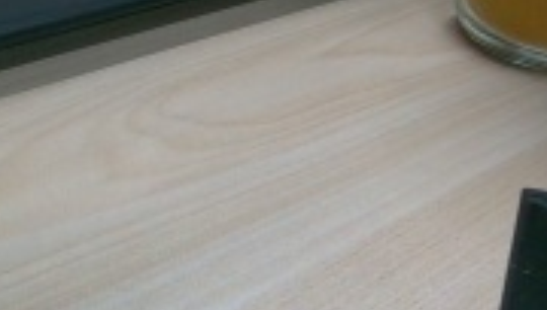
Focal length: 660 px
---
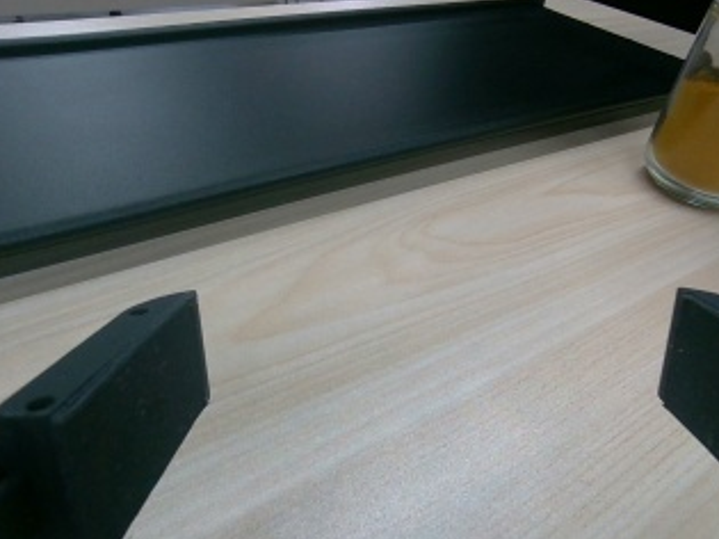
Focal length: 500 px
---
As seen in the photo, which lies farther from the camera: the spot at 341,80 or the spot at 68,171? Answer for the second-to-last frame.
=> spot at 341,80
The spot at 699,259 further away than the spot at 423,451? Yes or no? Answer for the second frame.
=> yes
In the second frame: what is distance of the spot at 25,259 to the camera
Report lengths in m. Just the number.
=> 0.16
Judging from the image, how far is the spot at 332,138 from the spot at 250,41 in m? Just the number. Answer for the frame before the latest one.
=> 0.05
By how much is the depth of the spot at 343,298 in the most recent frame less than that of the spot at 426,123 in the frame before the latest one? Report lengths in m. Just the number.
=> 0.05
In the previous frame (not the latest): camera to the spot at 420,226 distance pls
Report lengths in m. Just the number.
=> 0.16
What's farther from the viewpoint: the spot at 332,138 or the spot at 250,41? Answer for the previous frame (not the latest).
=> spot at 250,41
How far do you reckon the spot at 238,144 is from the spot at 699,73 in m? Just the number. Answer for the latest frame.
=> 0.18
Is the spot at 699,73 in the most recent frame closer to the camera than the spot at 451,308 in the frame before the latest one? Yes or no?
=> no
